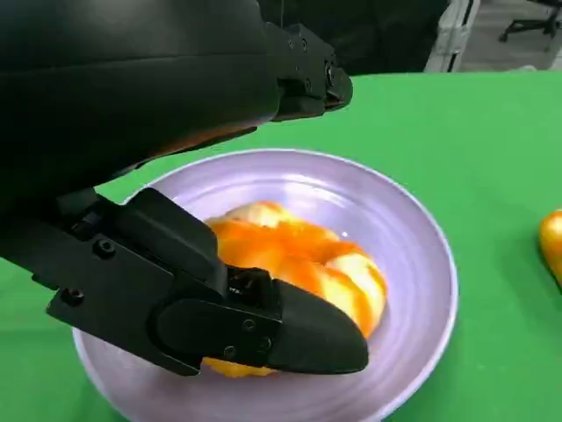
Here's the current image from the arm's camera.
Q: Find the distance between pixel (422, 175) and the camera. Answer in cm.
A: I'd say 27.5 cm.
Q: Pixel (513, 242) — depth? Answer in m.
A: 0.219 m or so.
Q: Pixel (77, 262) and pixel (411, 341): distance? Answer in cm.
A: Around 14.1 cm, point to point.
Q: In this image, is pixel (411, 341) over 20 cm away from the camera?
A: nope
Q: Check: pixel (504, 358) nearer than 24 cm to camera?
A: yep
